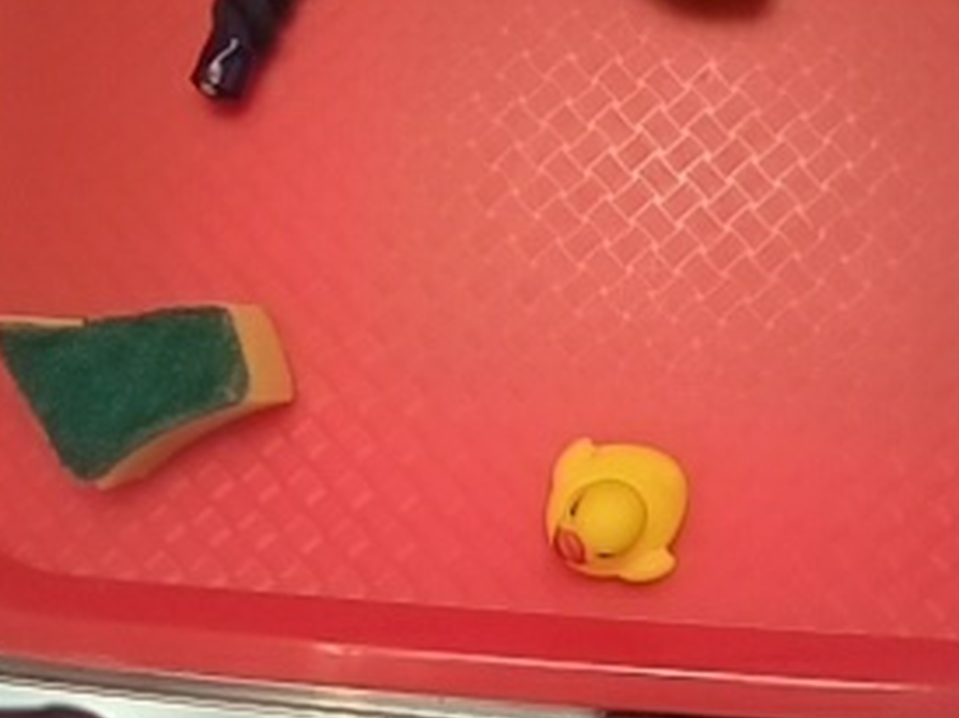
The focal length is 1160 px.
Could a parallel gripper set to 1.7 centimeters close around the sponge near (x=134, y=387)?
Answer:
no
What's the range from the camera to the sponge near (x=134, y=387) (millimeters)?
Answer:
roughly 262 millimeters
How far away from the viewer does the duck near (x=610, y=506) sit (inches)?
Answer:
roughly 10.3 inches
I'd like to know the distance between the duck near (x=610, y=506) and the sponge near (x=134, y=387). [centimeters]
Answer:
roughly 11.2 centimeters
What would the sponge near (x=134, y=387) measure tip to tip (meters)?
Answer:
roughly 0.061 meters
